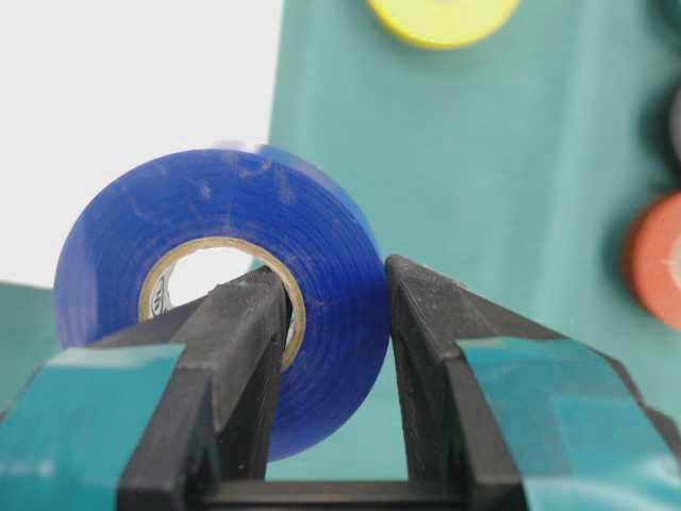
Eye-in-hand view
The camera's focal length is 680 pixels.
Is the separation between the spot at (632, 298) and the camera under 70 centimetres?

Yes.

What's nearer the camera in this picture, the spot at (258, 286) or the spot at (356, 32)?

The spot at (258, 286).

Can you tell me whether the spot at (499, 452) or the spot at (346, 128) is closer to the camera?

The spot at (499, 452).

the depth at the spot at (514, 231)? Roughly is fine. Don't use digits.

Thirty-six centimetres.

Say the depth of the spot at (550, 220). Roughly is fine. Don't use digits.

Thirty-six centimetres.

